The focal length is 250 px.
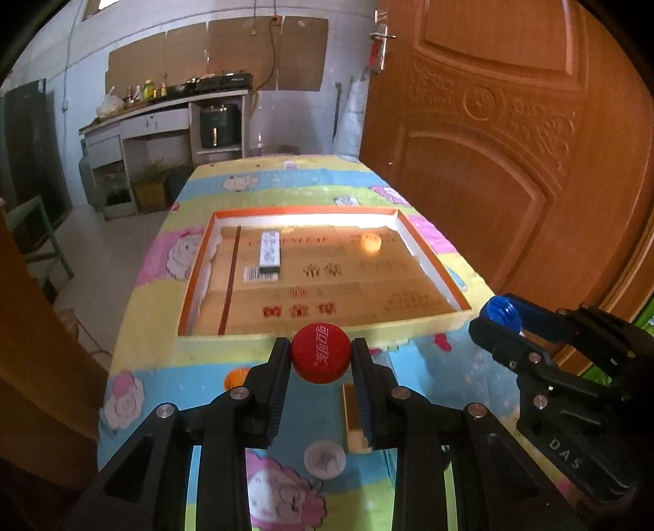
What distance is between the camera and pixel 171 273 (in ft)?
0.957

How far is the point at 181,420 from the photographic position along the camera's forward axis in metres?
0.065

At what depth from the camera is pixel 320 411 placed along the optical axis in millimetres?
190

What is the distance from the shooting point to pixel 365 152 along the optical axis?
0.819m

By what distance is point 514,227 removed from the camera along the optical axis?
1.498 ft

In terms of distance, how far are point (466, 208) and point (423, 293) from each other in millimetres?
422

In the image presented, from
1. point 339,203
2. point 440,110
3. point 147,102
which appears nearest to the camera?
point 339,203

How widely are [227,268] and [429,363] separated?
26.0cm

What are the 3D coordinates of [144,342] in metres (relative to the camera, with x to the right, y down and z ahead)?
(-0.189, 0.066, 0.212)

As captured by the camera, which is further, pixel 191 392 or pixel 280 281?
pixel 280 281

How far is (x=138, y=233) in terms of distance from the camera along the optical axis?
126.9 cm

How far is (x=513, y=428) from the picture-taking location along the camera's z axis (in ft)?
0.552

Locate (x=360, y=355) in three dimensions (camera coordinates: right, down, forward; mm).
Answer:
(16, 33, 105)

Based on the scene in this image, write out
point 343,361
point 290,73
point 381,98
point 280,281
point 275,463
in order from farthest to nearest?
point 290,73
point 381,98
point 280,281
point 275,463
point 343,361

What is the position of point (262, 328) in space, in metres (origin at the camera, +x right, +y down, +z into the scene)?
(-0.057, 0.046, 0.229)

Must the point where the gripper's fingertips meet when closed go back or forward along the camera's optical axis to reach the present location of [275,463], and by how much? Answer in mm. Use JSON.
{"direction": "forward", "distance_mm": 22}

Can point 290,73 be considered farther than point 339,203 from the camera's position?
Yes

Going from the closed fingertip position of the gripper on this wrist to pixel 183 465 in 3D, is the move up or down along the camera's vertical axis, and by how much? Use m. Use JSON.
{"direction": "down", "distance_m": 0.023}

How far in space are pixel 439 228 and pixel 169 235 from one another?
0.668 m

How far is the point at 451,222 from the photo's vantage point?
0.622 meters

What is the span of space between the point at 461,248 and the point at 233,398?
693 mm

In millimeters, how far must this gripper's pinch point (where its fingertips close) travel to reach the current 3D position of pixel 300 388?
96

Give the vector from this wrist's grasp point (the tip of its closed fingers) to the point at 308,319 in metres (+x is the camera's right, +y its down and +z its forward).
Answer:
(-0.014, 0.004, 0.114)

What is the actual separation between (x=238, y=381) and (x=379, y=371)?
0.142 metres

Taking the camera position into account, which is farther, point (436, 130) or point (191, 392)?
point (436, 130)

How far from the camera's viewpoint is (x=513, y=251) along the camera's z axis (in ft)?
1.563

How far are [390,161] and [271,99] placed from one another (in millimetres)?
1380
